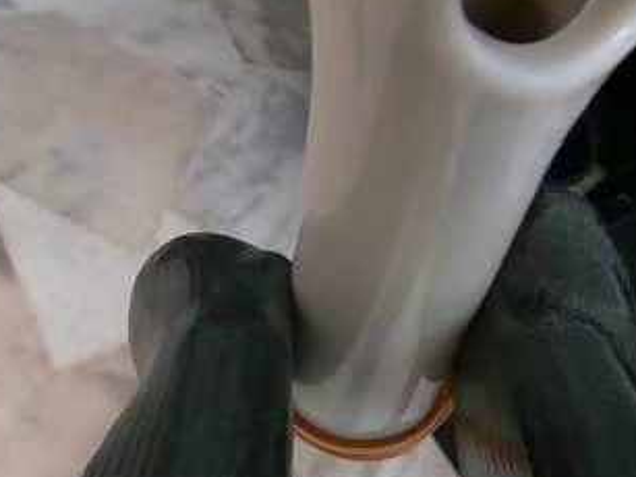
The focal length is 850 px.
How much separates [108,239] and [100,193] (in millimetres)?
69

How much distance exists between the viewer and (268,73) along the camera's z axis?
131.9 centimetres

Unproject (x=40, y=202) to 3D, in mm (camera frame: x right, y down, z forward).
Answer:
(-336, -44, 1019)

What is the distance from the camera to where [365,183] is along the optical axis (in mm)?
72

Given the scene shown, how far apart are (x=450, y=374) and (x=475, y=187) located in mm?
34

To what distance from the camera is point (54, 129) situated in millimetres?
1089

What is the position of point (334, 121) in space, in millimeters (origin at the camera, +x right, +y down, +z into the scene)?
(1, -10, 71)

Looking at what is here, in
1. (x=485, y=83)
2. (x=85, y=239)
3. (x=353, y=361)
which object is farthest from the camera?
(x=85, y=239)

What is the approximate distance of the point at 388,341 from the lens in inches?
3.44

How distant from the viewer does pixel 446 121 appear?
0.07 meters

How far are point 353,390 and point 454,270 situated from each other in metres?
0.03

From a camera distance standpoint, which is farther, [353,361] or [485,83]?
[353,361]

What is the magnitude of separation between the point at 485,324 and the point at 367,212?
0.76 inches

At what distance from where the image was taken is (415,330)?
0.282 ft

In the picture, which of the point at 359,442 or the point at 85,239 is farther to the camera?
the point at 85,239

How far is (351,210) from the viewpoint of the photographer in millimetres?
76

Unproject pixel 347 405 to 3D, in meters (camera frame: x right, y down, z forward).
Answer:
(0.003, 0.019, 0.099)

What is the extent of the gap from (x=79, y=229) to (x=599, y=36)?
100.2 centimetres

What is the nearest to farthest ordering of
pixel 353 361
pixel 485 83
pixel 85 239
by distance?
pixel 485 83 < pixel 353 361 < pixel 85 239

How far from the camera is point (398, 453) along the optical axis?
112mm

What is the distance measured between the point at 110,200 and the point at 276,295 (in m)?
1.01

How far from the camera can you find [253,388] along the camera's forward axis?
6.9 centimetres

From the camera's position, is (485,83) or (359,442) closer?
(485,83)
